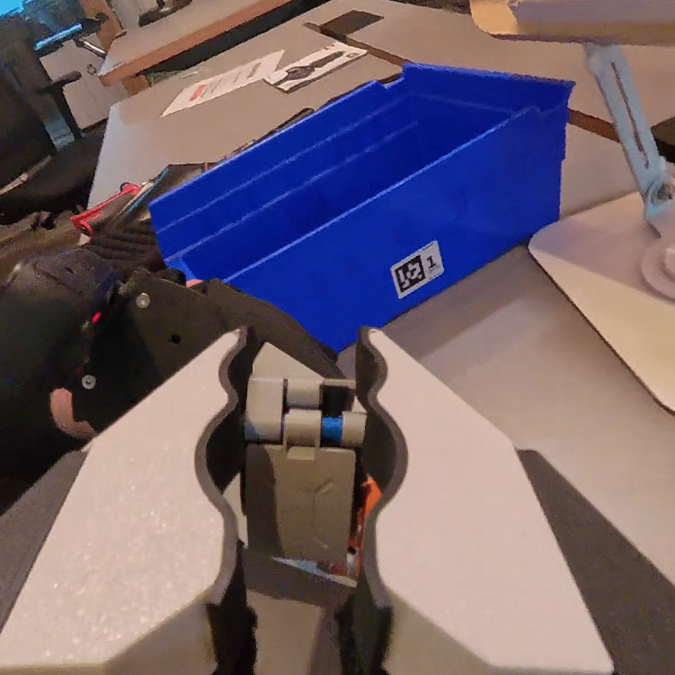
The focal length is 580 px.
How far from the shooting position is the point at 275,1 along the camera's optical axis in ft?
5.969

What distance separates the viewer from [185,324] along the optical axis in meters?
0.231

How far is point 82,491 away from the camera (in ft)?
0.265

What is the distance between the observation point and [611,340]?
1.185 feet

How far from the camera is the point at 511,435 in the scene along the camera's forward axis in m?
0.332

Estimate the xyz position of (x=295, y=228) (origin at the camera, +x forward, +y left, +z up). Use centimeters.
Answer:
(58.3, 4.4, 10.4)

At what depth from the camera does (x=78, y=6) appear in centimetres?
508.3

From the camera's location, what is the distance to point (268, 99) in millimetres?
1161

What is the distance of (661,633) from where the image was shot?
0.066 m

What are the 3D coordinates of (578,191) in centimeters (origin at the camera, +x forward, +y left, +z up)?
(51.1, -19.8, 11.8)

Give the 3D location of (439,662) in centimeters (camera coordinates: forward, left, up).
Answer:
(6.5, -1.2, -3.8)

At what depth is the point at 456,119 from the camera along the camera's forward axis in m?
0.545

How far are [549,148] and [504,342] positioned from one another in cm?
14.7
